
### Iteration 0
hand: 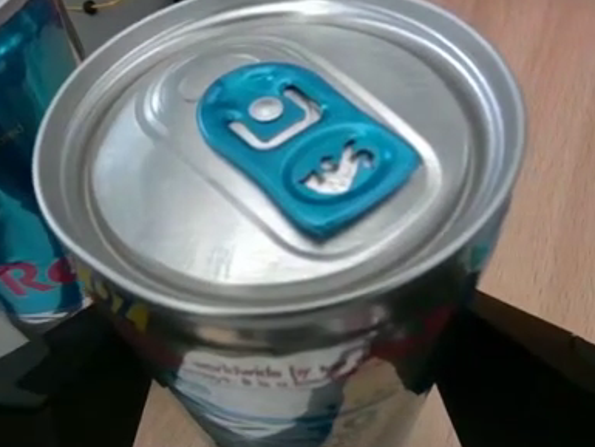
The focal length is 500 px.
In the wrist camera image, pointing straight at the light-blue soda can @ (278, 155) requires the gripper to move up.

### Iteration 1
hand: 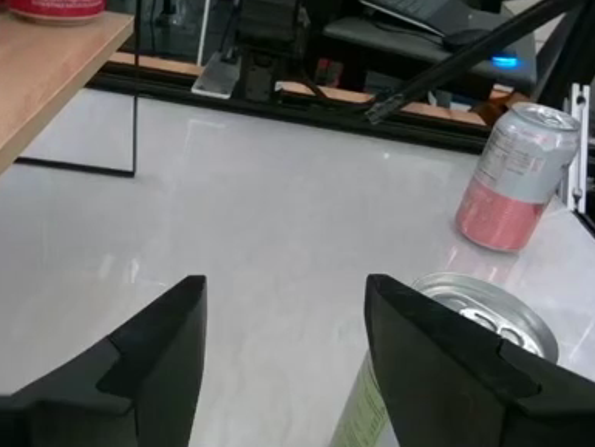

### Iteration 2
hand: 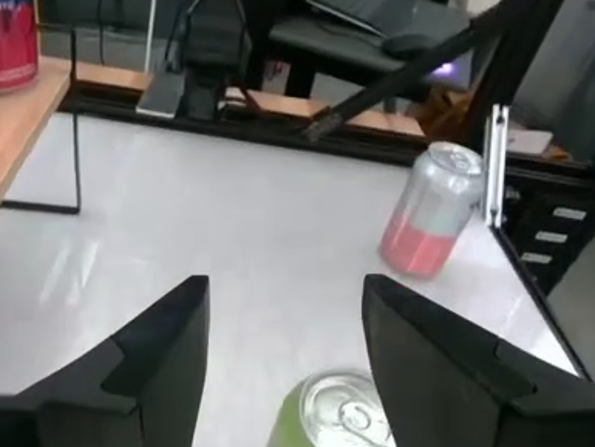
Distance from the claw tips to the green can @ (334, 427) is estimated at 5.2 inches.
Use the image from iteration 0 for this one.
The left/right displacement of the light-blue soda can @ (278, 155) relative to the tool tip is 0.2 inches left.
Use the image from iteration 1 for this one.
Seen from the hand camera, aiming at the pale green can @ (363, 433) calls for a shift down.
